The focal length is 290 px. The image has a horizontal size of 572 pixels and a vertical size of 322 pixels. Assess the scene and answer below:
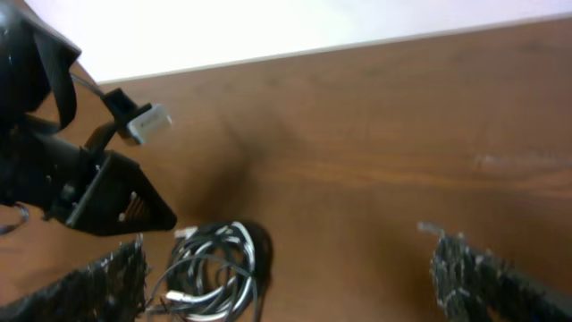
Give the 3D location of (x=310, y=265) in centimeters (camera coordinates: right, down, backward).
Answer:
(2.7, 10.6, -29.2)

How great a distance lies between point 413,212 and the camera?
0.297m

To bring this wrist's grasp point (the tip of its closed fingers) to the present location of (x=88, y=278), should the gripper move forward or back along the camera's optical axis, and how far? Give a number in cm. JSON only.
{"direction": "back", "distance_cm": 2.1}

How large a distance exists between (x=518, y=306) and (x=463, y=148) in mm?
316

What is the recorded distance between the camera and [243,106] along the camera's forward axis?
1.776 feet

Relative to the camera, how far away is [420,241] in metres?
0.274

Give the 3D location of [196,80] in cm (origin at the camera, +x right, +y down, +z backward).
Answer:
(-21.0, -19.2, -69.6)

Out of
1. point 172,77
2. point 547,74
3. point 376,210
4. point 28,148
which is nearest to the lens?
point 28,148

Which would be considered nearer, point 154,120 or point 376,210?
point 154,120

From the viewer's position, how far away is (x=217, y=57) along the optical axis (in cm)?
72.1

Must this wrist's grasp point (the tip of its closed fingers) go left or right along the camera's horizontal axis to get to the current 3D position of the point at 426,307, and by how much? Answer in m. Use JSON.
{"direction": "right", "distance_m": 0.118}

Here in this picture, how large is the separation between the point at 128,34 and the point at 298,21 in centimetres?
49.0

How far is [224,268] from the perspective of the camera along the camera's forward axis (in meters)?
0.319

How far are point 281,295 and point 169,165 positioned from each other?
0.307 meters

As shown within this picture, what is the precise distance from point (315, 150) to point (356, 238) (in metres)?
0.144

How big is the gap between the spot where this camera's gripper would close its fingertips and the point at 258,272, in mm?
224

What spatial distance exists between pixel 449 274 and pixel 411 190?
9.90 inches

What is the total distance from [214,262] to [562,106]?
434 millimetres

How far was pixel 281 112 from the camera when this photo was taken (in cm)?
49.2

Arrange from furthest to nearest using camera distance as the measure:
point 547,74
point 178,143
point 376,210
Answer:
1. point 178,143
2. point 547,74
3. point 376,210

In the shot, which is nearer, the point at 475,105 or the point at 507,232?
the point at 507,232

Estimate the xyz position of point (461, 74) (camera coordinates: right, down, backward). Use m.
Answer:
(0.257, -0.123, -0.415)

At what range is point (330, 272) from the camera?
281 mm

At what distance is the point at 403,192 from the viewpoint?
316 millimetres

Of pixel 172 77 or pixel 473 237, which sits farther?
pixel 172 77

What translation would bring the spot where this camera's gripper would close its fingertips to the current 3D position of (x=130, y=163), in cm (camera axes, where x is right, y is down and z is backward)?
(-13.0, -3.2, -15.1)

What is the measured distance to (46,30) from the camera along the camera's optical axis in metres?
0.188
